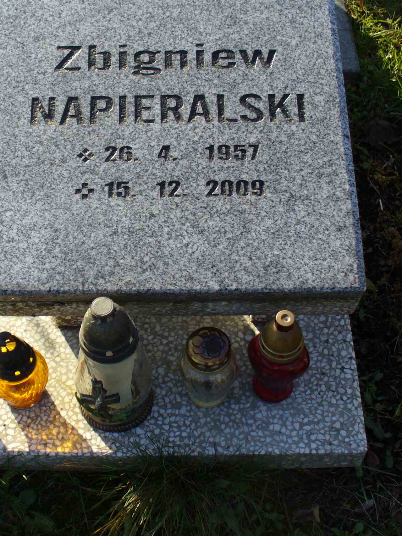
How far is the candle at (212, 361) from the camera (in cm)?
123.9
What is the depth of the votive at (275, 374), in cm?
124.0
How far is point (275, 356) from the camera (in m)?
1.174
